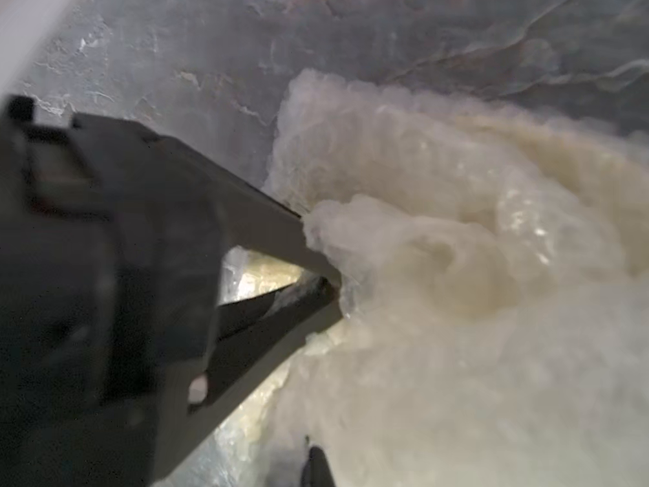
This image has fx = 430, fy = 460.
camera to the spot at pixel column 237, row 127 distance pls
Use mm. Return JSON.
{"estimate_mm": 157}
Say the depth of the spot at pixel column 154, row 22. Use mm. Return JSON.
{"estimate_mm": 167}
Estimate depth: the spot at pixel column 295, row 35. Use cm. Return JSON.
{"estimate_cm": 14.2}
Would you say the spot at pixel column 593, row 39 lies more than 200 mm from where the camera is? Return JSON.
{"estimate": false}
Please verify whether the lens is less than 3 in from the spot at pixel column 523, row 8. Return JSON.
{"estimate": false}
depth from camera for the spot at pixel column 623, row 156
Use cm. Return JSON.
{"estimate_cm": 11.1}
